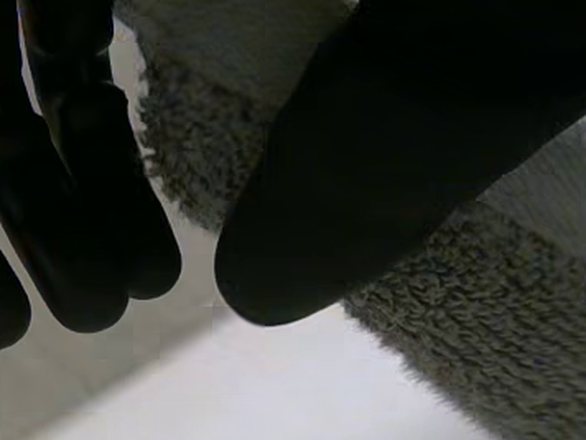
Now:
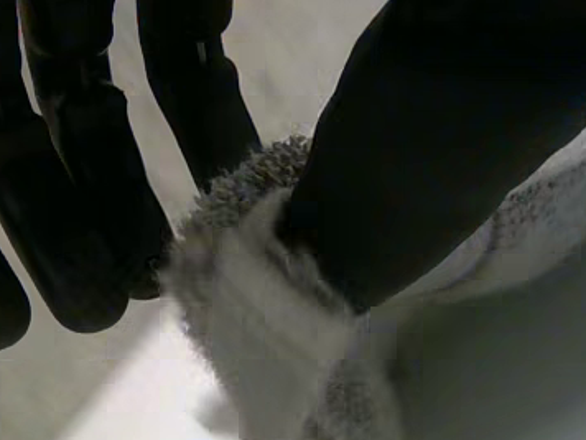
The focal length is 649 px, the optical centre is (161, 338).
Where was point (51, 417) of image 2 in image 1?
out of view
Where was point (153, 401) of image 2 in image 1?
out of view
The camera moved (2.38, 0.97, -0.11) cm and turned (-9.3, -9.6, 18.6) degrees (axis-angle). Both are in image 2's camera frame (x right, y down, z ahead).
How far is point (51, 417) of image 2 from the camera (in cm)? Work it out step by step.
In image 1: out of view, so can't triangulate
Estimated depth ≈ 62.8 cm
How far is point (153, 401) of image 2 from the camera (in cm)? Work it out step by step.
In image 1: out of view, so can't triangulate
Estimated depth ≈ 52.9 cm
